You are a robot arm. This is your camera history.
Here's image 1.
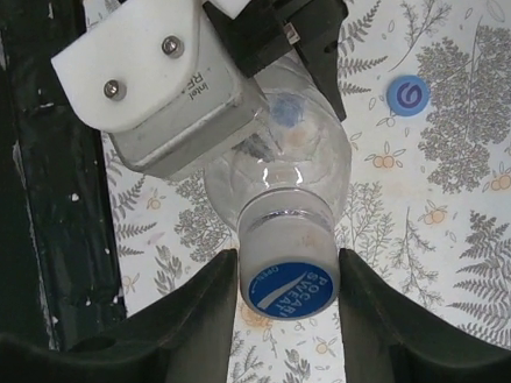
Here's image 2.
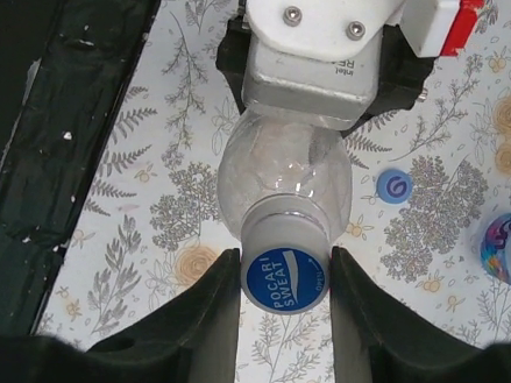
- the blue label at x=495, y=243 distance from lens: 39.1 cm.
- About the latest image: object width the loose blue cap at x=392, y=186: 3.2 cm.
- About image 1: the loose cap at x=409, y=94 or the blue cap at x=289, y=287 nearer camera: The blue cap.
